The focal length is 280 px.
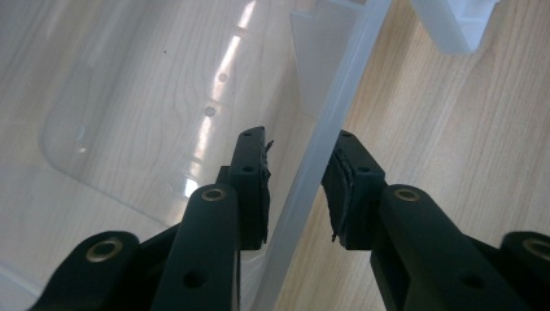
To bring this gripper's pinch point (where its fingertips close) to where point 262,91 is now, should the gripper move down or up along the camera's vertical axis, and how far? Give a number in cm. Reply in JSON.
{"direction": "up", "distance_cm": 4.1}

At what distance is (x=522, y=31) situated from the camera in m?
0.153

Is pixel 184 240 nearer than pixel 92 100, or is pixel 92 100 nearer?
pixel 184 240

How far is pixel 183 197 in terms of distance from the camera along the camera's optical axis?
0.167 metres

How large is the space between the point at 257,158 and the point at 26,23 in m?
0.224

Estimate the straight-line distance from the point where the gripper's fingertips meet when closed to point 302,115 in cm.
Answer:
5.8

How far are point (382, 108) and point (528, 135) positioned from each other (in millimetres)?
75

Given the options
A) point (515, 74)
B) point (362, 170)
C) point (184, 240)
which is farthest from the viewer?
point (515, 74)

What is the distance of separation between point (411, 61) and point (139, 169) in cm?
17.4

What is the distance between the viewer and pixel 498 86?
15.1 cm

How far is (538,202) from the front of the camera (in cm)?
14.1

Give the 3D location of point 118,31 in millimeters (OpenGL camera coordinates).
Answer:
(-105, 84, -188)

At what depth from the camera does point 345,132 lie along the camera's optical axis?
0.105 m

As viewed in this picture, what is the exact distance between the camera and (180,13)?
0.601ft

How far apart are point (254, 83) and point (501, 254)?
0.141 m

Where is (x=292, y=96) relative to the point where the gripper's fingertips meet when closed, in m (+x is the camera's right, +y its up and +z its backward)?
(0.000, 0.037, -0.055)

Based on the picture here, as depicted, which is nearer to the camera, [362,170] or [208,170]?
[362,170]

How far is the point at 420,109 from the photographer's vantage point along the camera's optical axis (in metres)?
0.155

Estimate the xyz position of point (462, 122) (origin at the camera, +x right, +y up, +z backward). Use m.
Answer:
(0.101, 0.018, -0.151)

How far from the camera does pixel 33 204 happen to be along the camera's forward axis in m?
0.181

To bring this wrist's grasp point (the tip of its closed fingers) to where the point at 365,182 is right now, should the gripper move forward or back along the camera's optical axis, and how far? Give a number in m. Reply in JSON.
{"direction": "back", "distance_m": 0.033}

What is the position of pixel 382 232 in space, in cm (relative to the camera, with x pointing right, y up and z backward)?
(3.0, -2.1, -7.8)

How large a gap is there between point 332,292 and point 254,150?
3.88 inches

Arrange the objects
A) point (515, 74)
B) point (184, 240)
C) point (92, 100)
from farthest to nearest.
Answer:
point (92, 100), point (515, 74), point (184, 240)

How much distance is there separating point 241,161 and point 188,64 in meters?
0.116

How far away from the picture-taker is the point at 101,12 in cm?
19.2
